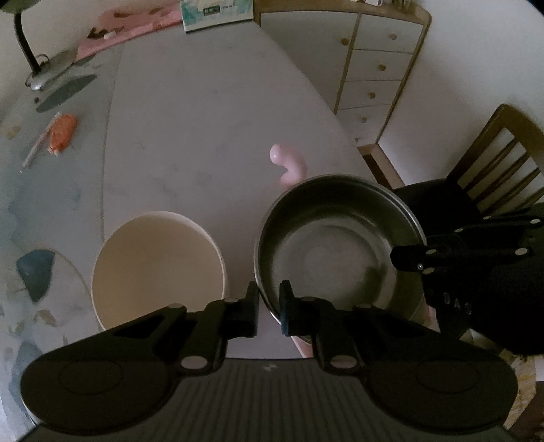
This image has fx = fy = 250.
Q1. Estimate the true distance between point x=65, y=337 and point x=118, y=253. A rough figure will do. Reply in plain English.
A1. The distance of point x=65, y=337 from point x=118, y=253 is about 14 cm.

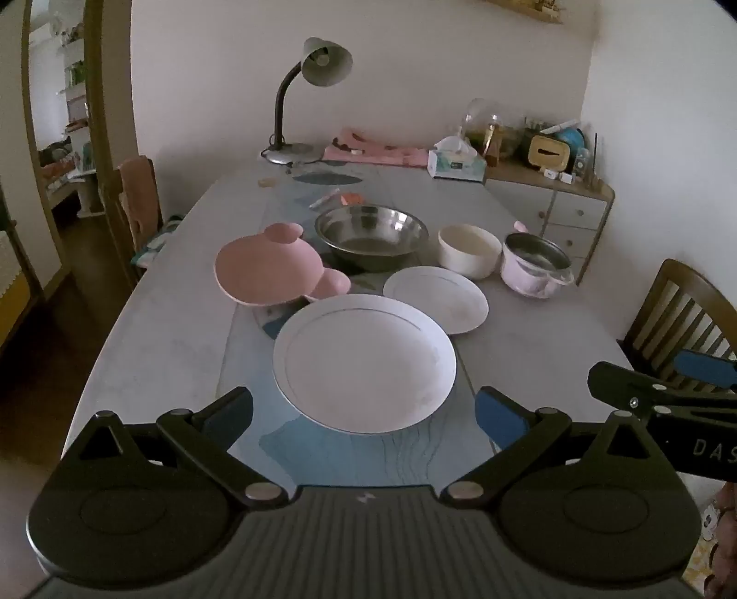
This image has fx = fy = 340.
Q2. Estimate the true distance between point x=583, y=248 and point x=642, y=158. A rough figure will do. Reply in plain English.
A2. The distance of point x=583, y=248 from point x=642, y=158 is about 47 cm.

